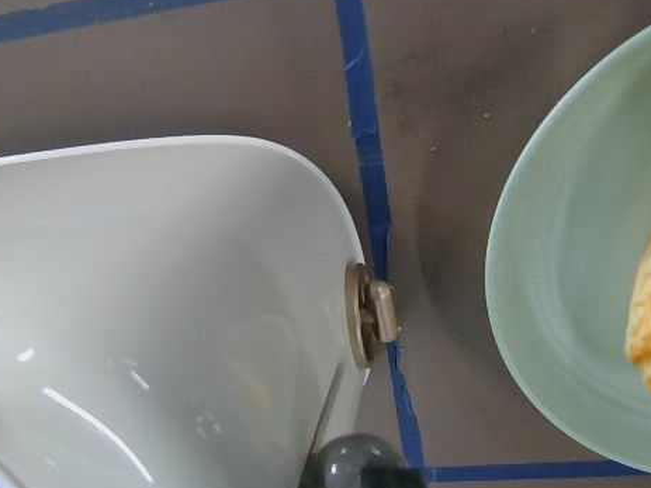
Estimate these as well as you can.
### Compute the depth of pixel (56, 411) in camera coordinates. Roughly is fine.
The camera is 13 centimetres from pixel (56, 411).

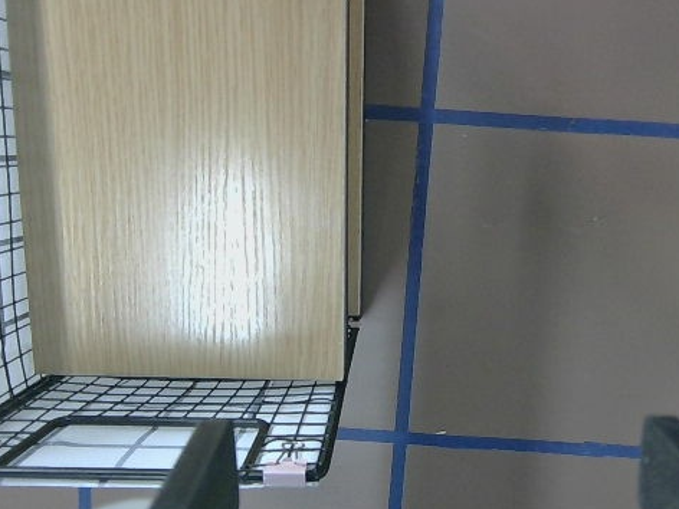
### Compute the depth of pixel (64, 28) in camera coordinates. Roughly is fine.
The camera is 41 centimetres from pixel (64, 28).

